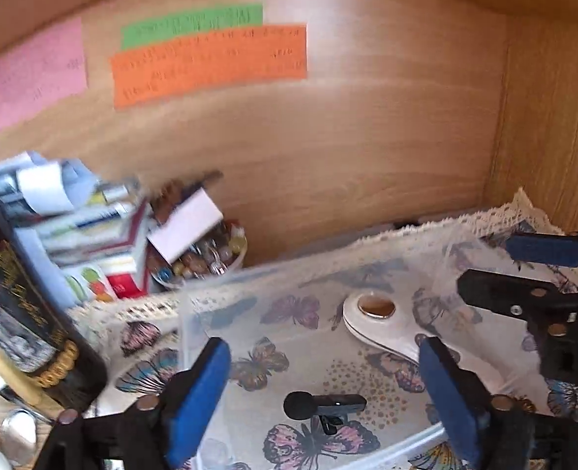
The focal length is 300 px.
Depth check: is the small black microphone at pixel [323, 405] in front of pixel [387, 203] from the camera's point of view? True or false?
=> true
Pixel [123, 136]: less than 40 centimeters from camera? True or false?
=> true
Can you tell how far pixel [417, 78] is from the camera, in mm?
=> Looks like 324 millimeters.
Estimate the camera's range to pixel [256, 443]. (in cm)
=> 17.4 centimeters.
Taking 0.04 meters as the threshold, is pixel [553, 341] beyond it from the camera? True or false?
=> true
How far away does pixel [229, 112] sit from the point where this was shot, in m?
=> About 0.301 meters.
